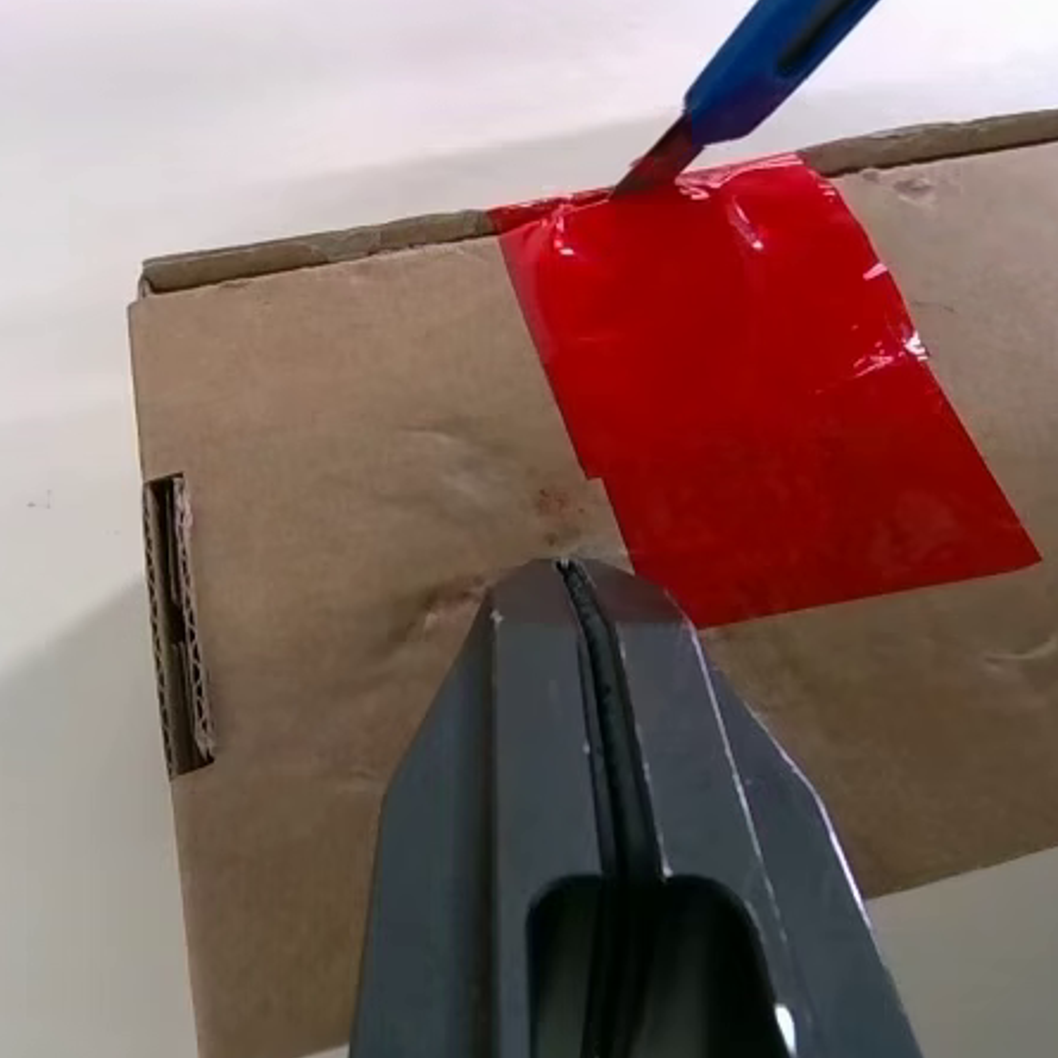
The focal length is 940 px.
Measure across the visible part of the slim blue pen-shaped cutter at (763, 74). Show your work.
Actual size ≈ 1.1 cm
Endpoints: (727, 41), (786, 96)
Apparent size = √((786 - 727)² + (96 - 41)²) = 81 px
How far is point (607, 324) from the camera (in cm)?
12.3
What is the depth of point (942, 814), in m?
0.096
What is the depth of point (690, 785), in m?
0.062
